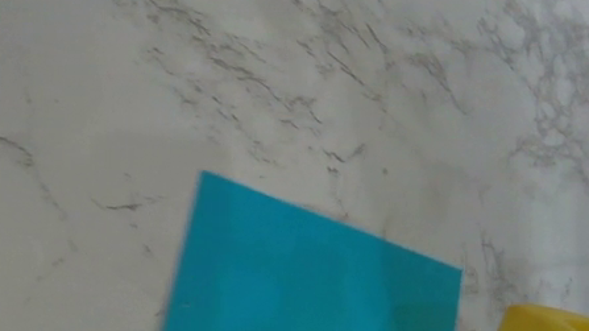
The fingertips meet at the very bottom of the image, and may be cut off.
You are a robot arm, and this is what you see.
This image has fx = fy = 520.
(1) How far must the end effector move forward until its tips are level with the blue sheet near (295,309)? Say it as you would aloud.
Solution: Ninety-five millimetres
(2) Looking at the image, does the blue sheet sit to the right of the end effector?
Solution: Yes
